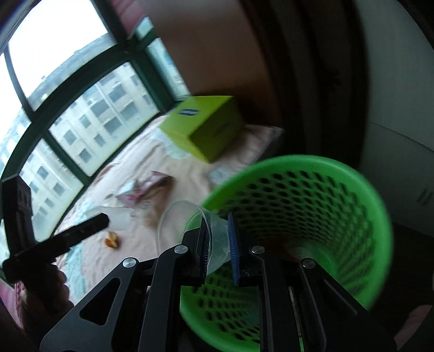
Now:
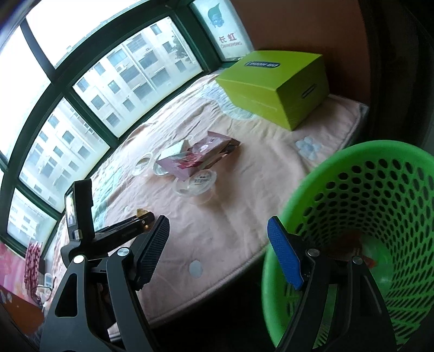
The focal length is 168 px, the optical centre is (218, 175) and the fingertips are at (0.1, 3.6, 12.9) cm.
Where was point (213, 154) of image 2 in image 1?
[153, 188]
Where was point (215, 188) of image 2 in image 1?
[155, 212]
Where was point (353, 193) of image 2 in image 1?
[260, 205]
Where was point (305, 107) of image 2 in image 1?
[220, 142]
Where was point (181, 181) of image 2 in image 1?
[133, 209]
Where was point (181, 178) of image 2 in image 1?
[131, 207]
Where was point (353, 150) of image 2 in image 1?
[244, 172]
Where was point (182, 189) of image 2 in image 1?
[133, 215]
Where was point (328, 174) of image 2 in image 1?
[225, 194]
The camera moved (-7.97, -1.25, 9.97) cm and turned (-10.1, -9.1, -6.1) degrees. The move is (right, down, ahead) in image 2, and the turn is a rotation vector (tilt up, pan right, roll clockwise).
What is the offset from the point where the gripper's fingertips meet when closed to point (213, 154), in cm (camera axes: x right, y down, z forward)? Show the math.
Same point in image 1: (153, 188)
Lens distortion: too large to triangulate
Estimated depth ≈ 26.1 cm
Right of the camera = (x - centre x) * depth / focal length = (213 - 218) * 26.1 / 168 = -0.8 cm
Down from the camera = (y - centre y) * depth / focal length = (154 - 175) * 26.1 / 168 = -3.3 cm
From the fingertips = (right, down, depth) - fingertips = (-0.8, -3.3, 26.1) - (0.1, 3.6, 12.9) = (-0.9, -6.9, 13.2) cm
Between the fingers? no
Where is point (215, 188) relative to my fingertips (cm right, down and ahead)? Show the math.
Same point in image 1: (155, 212)
Lens distortion: too large to triangulate
Estimated depth ≈ 26.4 cm
Right of the camera = (x - centre x) * depth / focal length = (215 - 218) * 26.4 / 168 = -0.5 cm
Down from the camera = (y - centre y) * depth / focal length = (188 - 175) * 26.4 / 168 = 2.0 cm
From the fingertips = (right, down, depth) - fingertips = (-0.5, 2.0, 26.4) - (0.1, 3.6, 12.9) = (-0.6, -1.6, 13.5) cm
Between the fingers? no
